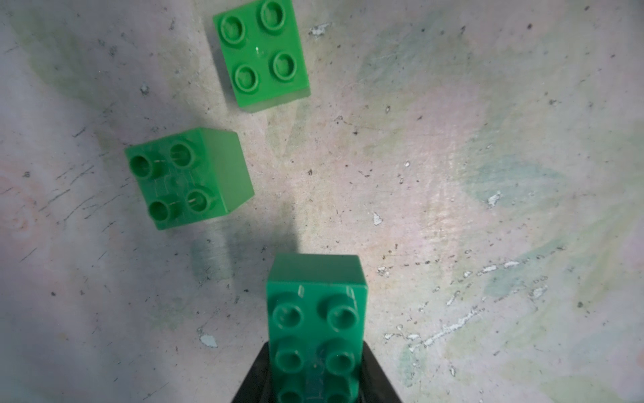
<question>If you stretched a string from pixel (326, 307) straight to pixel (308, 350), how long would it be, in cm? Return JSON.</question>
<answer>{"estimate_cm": 1.6}</answer>
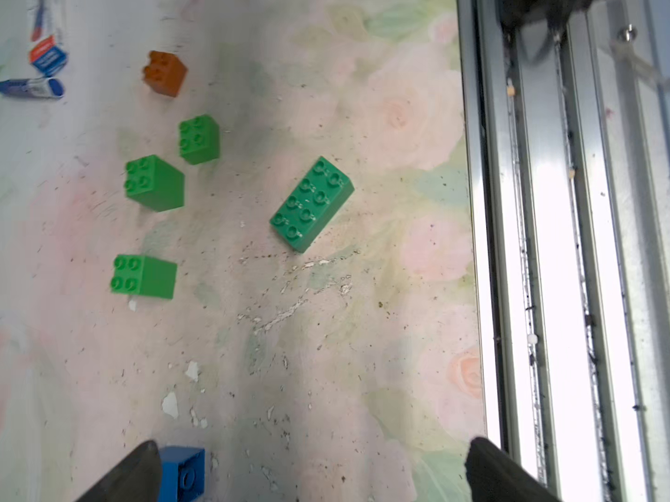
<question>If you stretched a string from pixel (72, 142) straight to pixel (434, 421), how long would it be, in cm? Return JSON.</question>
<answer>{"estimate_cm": 45.9}</answer>
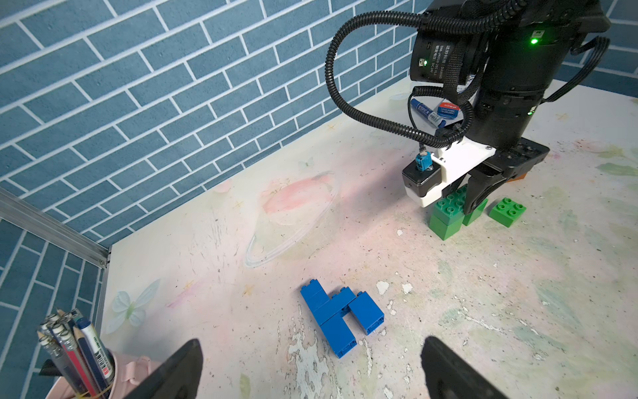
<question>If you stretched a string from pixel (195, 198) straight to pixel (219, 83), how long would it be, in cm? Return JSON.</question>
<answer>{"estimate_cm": 26.5}</answer>
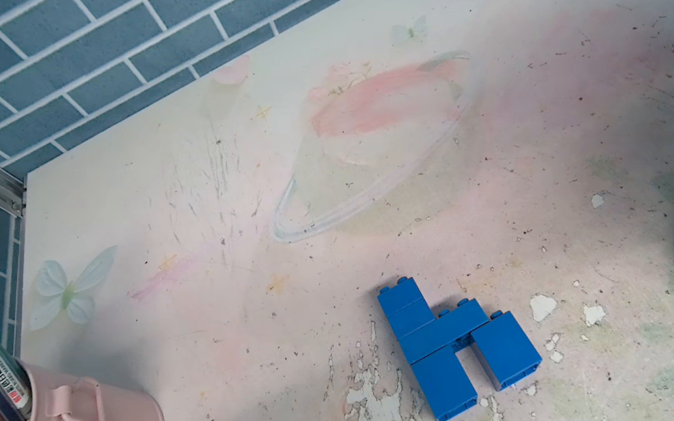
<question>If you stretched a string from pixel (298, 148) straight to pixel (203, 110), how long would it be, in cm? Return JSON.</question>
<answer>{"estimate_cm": 15.8}</answer>
